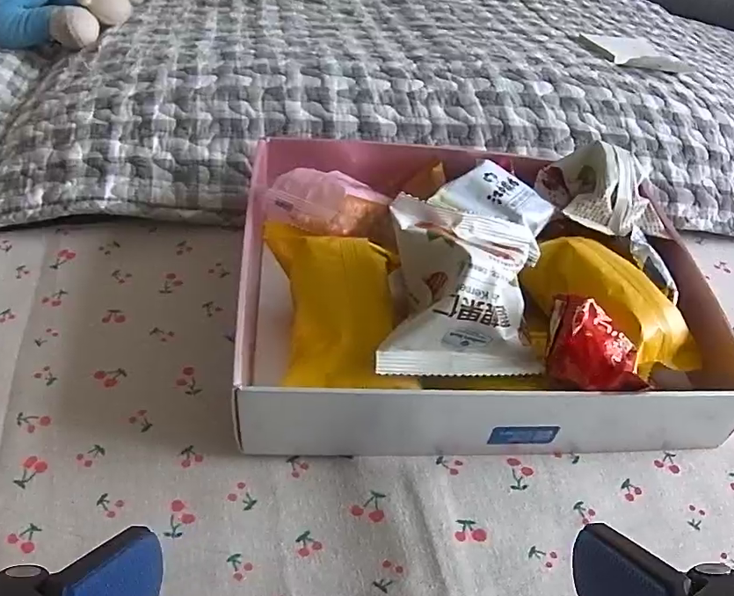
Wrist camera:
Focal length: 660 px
<question>What depth would a depth sensor at the camera report for the spot at column 310, row 445?</question>
<answer>Roughly 27.6 centimetres</answer>
<question>Any idea how far the spot at column 310, row 445 is from the spot at column 236, row 447?</question>
<answer>Roughly 3.7 centimetres</answer>
<question>Give the depth of the spot at column 418, row 509 relative to the camera.</question>
<answer>Roughly 26.3 centimetres</answer>
<question>Please tell me the depth of the spot at column 236, row 447 as seen from the camera.</question>
<answer>Roughly 28.7 centimetres</answer>
<question>Depth reading at the spot at column 660, row 481?</question>
<answer>Roughly 28.4 centimetres</answer>
<question>How far back from the lens is the spot at column 640, row 95?</question>
<answer>Roughly 47.8 centimetres</answer>
